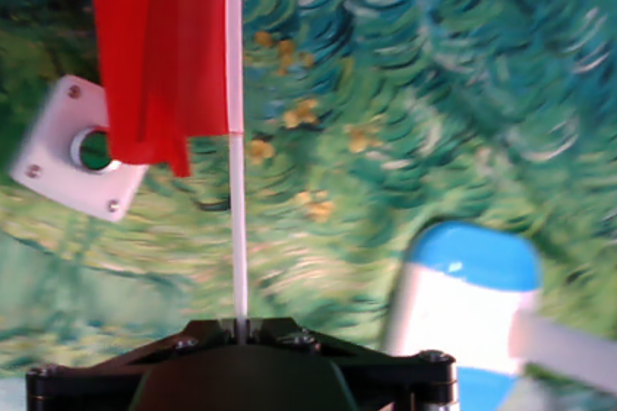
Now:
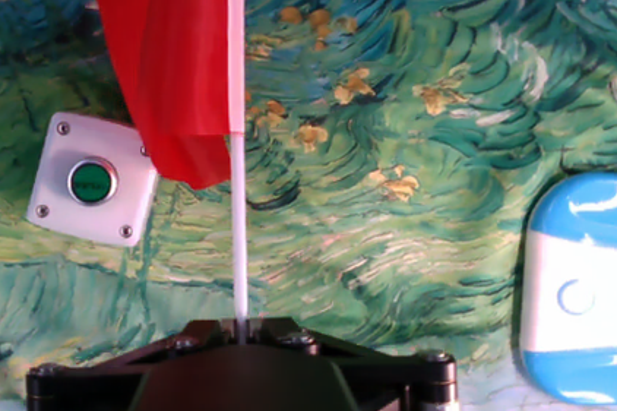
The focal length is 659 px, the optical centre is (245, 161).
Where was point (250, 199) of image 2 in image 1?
[199, 199]
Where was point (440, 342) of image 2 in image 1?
hidden
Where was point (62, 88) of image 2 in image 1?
[40, 54]
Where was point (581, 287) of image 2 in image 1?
[440, 311]
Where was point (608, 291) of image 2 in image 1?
[458, 317]
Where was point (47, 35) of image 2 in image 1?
out of view
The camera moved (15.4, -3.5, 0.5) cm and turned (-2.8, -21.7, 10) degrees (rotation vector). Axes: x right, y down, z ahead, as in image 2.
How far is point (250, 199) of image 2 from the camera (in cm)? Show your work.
Match in image 1: (199, 199)
Lens distortion: small
Corrected for the turn = (199, 199) rotated by (2.8, 21.7, -10) degrees = (459, 153)
Disparity in x = 459 - 250 = 209 px
Pixels from centre = 459 - 245 = 214 px
Depth = (focal length * move right - pixels from centre * move ahead) / disparity = (659 * 15.4 - 214 * 0.5) / 209 = (10148.6 - 107) / 209 = 10041.6 / 209 = 48.0 cm
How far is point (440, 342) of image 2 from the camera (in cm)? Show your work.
Match in image 1: hidden, so can't triangulate
Depth by eye ≈ 50.1 cm
